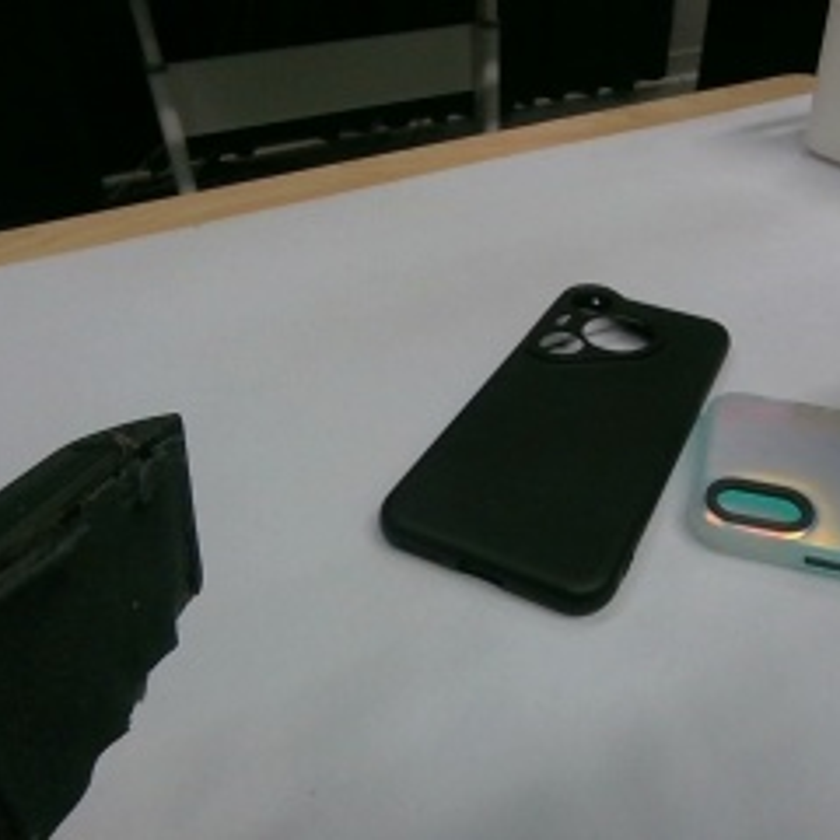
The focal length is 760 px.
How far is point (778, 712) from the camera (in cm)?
19.3
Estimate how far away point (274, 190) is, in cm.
49.9
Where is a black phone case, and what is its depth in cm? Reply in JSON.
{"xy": [519, 505], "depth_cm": 23.6}
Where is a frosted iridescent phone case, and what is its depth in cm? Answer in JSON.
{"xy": [824, 488], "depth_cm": 24.6}
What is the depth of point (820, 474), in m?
0.252
